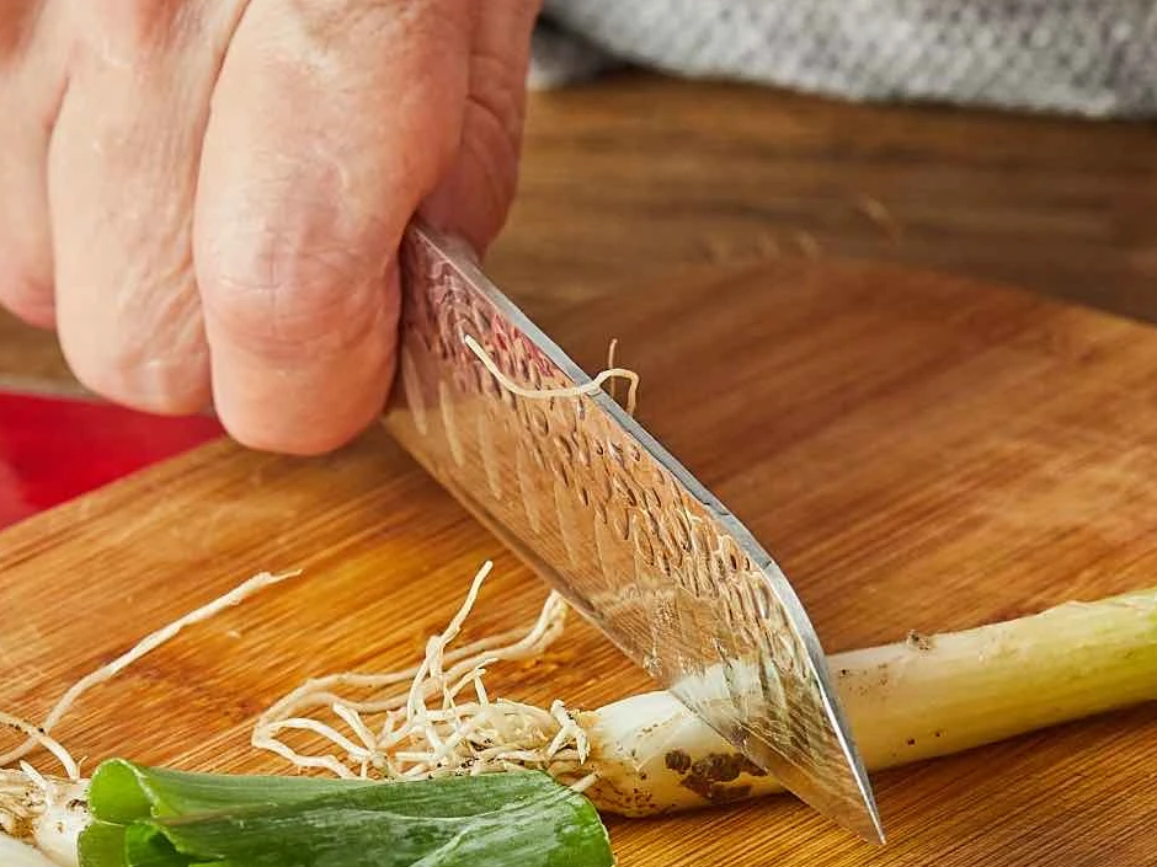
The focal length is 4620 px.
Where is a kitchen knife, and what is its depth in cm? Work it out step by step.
Location: (614, 524)
Edges: (400, 247), (879, 833)
Size in pixels = √((879 − 400)² + (833 − 247)²) = 757 px
Actual size ≈ 8.8 cm
Distance = focal length × actual size ÷ size in pixels = 4620 × 8.8 ÷ 757 = 53.7 cm
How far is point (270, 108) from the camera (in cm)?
56.1
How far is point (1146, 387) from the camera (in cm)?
62.0
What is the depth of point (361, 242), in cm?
56.1
